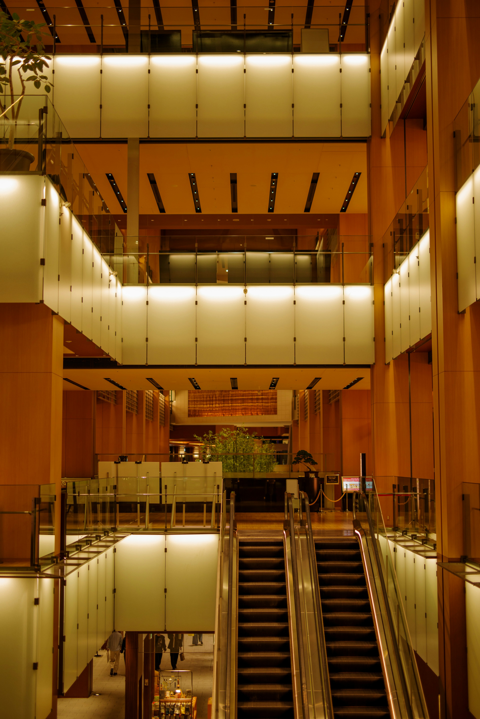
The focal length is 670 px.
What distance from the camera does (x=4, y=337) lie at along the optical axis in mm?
9164

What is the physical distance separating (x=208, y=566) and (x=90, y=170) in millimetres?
9993

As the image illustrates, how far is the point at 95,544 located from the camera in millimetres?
11273

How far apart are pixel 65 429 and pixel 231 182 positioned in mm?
9421

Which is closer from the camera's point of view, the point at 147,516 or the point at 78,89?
the point at 147,516

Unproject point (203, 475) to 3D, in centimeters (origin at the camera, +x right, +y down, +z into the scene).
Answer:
(-84, 271, 1567)

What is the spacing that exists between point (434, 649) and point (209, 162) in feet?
38.3

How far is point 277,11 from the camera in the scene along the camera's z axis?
16.8 meters

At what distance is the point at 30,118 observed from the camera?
28.3 ft

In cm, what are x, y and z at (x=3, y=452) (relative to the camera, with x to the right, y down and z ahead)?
(-324, 128, 921)

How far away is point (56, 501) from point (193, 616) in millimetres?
5065

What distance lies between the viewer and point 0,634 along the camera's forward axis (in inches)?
315

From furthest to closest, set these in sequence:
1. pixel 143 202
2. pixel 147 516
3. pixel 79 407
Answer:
pixel 79 407
pixel 143 202
pixel 147 516

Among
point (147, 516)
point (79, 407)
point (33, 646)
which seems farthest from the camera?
point (79, 407)

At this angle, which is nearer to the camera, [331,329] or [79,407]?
[331,329]

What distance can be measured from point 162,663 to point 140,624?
37.0 feet

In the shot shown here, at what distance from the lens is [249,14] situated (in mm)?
16922

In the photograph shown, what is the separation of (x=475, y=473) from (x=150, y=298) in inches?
326

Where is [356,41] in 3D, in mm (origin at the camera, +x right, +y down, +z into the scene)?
(2808, -7697, 16250)

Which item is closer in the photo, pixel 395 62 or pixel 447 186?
pixel 447 186

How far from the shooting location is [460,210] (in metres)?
8.77

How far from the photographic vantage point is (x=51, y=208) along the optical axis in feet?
29.3

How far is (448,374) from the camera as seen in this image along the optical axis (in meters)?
8.87
